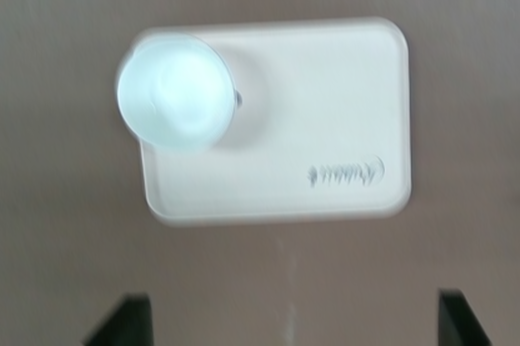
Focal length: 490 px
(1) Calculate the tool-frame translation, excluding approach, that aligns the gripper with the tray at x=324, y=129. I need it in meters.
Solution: You'd go 0.006 m right and 0.017 m up.
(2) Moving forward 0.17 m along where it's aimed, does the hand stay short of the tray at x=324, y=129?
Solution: yes
